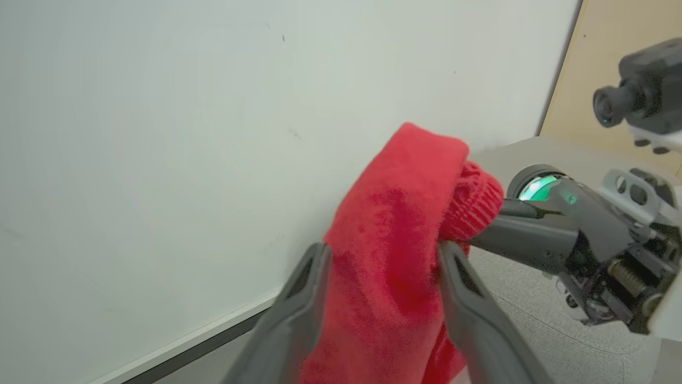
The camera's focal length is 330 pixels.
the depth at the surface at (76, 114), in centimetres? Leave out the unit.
45.0
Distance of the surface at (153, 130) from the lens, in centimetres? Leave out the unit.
51.4
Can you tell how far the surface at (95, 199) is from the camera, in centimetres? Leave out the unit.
49.0
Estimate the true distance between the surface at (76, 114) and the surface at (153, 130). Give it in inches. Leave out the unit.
3.5
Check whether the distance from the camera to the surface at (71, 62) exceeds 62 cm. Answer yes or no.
no
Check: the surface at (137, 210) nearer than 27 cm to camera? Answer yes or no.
no
